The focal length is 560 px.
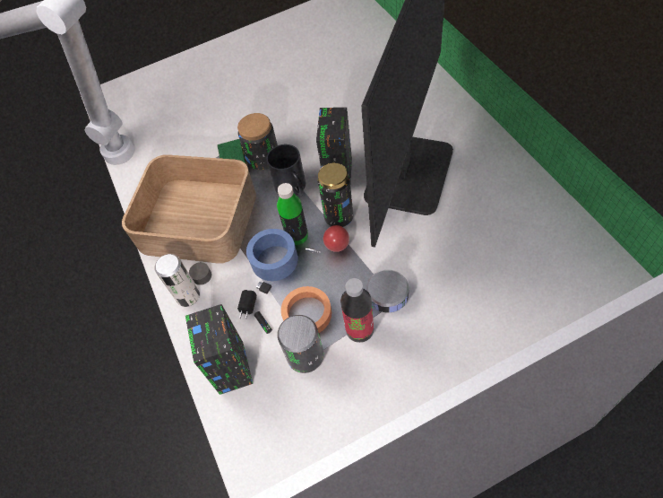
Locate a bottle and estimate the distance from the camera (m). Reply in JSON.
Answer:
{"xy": [291, 214], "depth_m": 1.154}

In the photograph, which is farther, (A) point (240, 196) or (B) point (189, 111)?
(B) point (189, 111)

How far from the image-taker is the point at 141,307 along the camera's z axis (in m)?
2.05

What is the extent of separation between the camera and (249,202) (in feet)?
4.24

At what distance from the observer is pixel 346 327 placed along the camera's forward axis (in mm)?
1083

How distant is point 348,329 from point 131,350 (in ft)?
3.82

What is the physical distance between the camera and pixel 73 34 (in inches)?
43.61

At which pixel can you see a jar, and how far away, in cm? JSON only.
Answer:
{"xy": [335, 195], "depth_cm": 115.9}

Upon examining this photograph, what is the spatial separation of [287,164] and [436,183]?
35.3 cm

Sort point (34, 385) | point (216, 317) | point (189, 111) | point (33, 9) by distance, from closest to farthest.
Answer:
point (216, 317) < point (33, 9) < point (189, 111) < point (34, 385)

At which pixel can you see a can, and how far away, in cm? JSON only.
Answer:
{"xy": [388, 291], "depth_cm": 112.4}

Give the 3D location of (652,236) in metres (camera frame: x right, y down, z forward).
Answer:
(0.606, -0.024, 1.075)

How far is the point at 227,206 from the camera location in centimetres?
132.3

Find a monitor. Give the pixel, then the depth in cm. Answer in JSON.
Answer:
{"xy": [401, 112], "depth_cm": 104.7}

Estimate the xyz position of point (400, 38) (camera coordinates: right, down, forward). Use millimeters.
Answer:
(108, -333, 895)

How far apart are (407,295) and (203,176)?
579mm

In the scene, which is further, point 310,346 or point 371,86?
point 310,346

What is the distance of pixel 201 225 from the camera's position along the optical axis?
1.30m

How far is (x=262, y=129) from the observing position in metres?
1.29

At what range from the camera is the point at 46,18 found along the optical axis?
1063 millimetres

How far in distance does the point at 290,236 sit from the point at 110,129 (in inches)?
21.45
